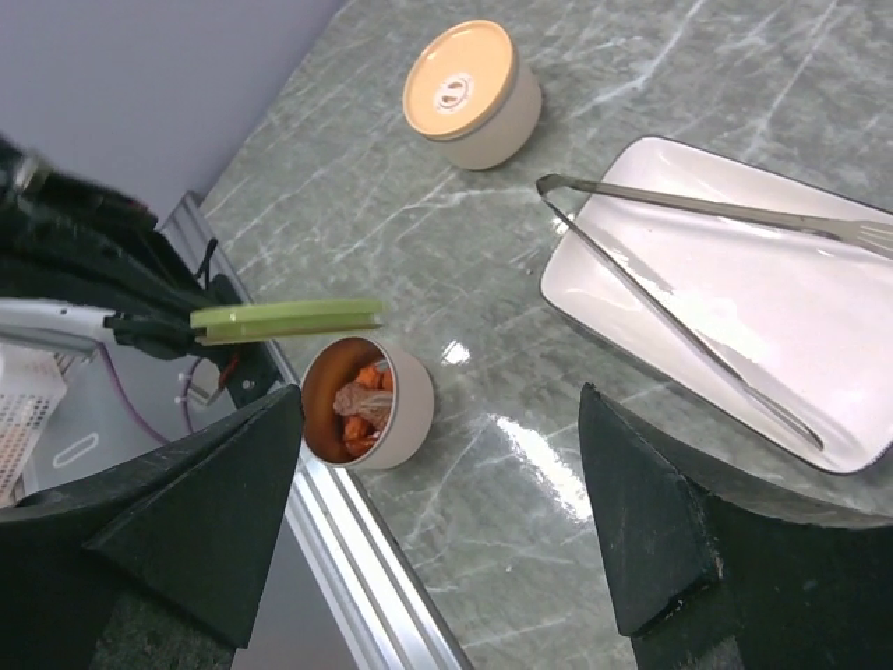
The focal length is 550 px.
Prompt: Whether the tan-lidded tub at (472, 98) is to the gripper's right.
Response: yes

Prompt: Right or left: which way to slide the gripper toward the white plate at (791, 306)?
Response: right

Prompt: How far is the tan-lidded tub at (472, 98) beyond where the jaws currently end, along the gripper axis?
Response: ~38.2 cm

